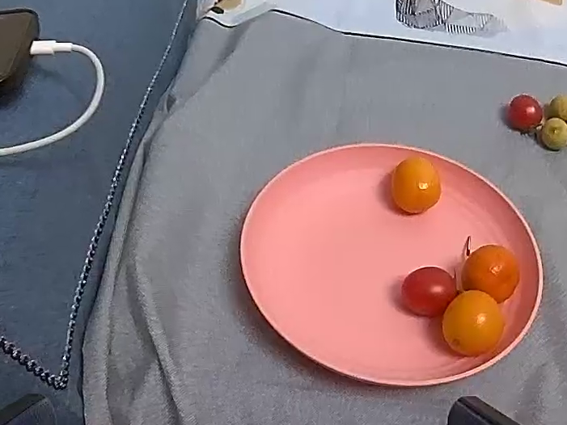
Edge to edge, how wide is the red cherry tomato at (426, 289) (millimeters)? 34 mm or so.
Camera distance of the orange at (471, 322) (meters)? The depth is 0.330 m.
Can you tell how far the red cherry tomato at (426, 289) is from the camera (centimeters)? Approximately 35.2 cm.
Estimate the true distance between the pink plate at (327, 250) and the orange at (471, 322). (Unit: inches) I get 4.4 in.
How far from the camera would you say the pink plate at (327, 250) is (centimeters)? 39.9 cm.
